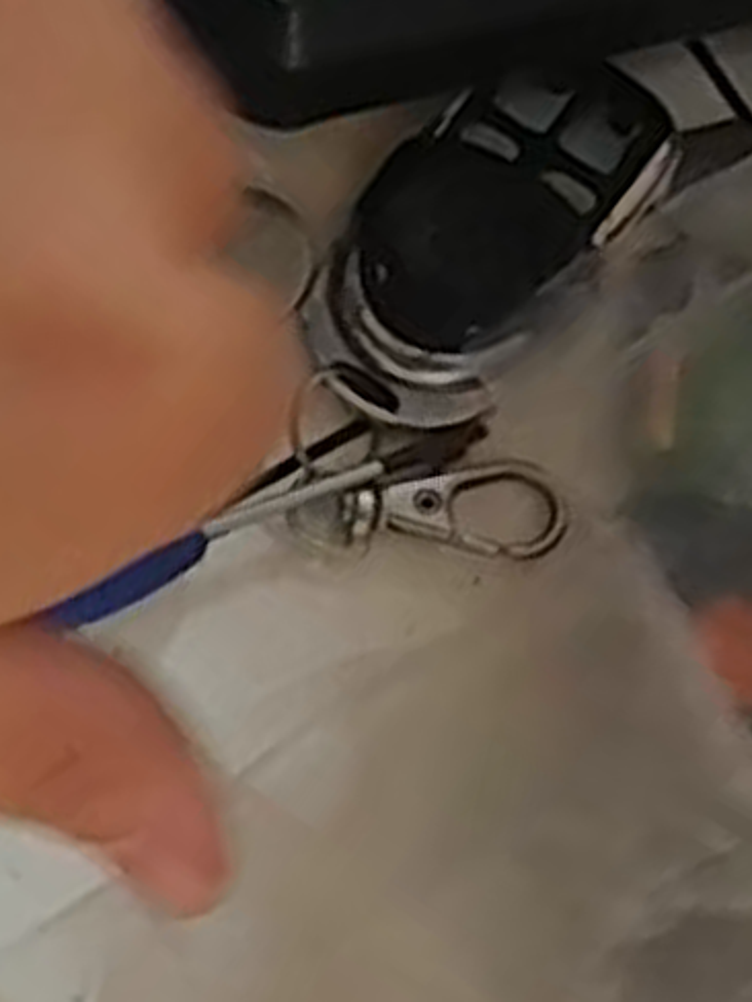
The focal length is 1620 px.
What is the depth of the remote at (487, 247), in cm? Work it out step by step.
Edges: (609, 64), (348, 403)
Real span ≈ 5.3 cm
Apparent span = √((609 - 348)² + (403 - 64)²) = 428 px
Depth = focal length · real span / apparent span = 1620 · 5.3 / 428 = 20.1 cm
